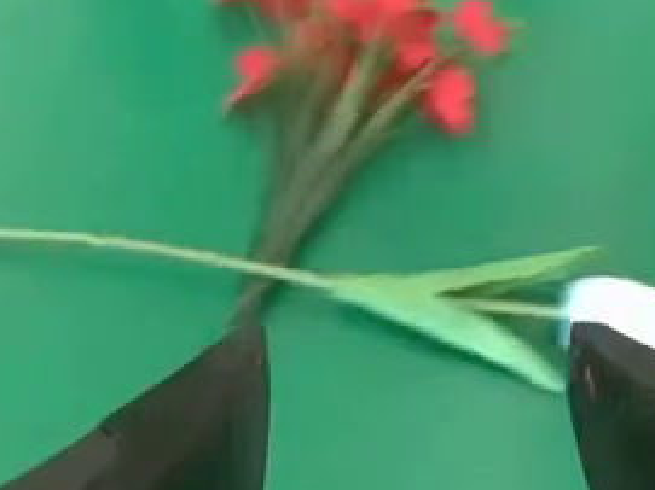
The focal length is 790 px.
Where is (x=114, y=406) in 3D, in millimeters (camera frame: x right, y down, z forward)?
(-87, 66, 321)

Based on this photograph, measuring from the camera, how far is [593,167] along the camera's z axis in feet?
1.168

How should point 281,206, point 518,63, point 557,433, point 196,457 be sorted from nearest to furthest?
point 196,457
point 557,433
point 281,206
point 518,63

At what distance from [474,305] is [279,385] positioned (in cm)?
8.5

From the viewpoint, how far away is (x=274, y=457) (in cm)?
30.5

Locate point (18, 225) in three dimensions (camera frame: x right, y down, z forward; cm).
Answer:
(-14.4, -0.9, 36.6)

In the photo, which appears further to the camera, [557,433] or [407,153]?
[407,153]

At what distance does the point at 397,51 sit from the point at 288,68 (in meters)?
0.054

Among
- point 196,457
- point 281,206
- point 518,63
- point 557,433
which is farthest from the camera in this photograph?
point 518,63

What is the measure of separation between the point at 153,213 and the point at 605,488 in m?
0.296

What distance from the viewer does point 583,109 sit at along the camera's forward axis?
372 millimetres

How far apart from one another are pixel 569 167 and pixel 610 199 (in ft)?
0.077

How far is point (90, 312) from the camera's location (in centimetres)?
34.1

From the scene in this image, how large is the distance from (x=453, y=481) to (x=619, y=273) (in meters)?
0.114

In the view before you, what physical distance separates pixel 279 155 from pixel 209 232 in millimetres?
48

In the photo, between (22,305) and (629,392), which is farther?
(22,305)

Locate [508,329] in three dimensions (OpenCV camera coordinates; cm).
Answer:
(7.3, 3.4, 31.5)

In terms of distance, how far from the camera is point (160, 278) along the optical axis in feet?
1.135

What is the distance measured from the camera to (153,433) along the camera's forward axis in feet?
0.234

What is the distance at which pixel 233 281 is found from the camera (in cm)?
34.2

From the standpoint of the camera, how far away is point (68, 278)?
350 millimetres

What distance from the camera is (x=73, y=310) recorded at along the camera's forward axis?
0.342 m
